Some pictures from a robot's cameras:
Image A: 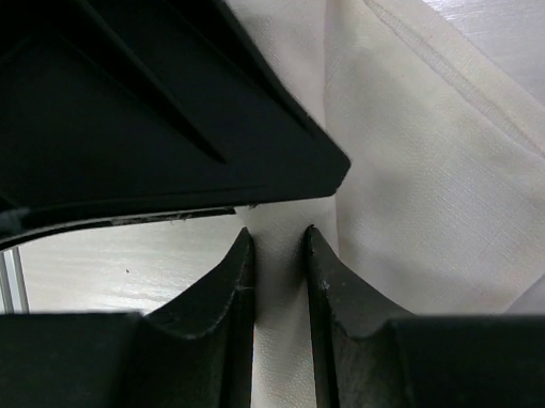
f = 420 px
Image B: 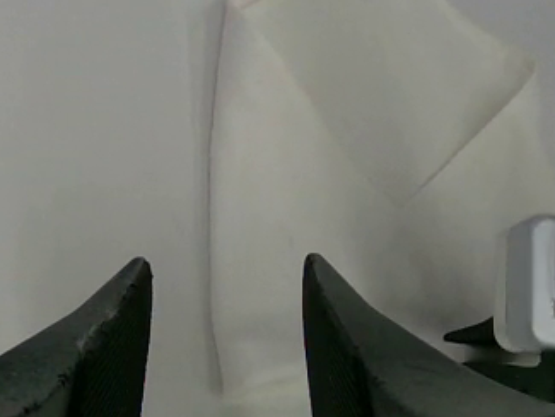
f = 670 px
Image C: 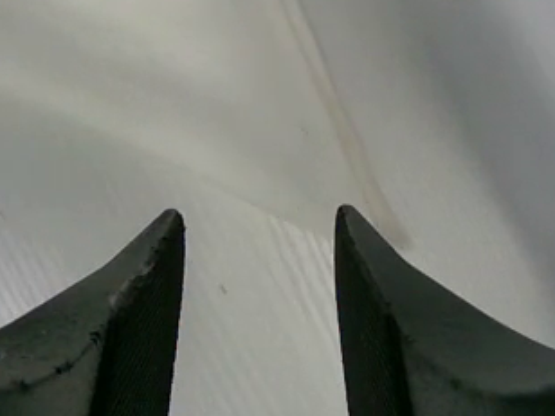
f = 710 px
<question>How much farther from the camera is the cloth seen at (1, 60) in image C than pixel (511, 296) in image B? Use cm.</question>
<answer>6.5</answer>
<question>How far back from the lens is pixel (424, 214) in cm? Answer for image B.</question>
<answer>41.1</answer>
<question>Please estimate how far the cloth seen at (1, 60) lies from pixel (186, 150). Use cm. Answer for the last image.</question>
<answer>8.6</answer>
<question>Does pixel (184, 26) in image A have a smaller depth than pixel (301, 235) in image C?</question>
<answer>Yes.</answer>
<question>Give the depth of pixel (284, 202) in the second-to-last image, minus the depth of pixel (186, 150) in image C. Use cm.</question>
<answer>7.5</answer>
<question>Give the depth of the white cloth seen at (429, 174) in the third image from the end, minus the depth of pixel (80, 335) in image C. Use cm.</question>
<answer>5.0</answer>
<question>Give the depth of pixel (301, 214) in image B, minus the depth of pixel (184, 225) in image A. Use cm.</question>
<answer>18.3</answer>
